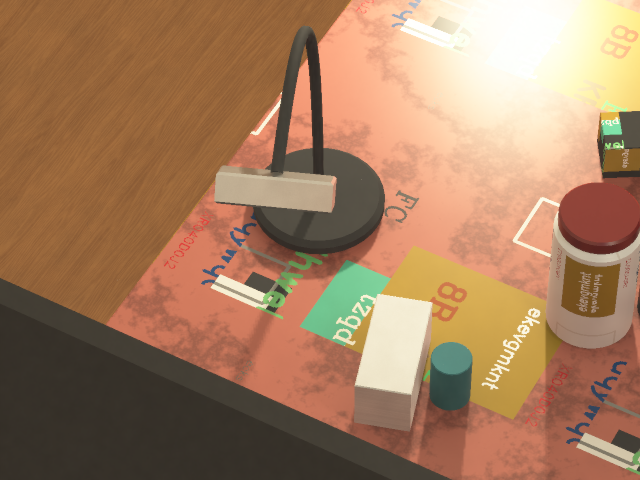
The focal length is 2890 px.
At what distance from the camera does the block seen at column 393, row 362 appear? The depth of the block seen at column 393, row 362 is 2.42 metres.
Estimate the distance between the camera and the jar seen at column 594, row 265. Measured from the camera, the jar seen at column 594, row 265 is 2.40 metres away.
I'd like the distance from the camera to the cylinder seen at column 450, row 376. In camera coordinates, the cylinder seen at column 450, row 376 has a depth of 2.42 metres.
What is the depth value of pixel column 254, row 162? Along the camera's viewing axis, pixel column 254, row 162 is 2.64 metres out.
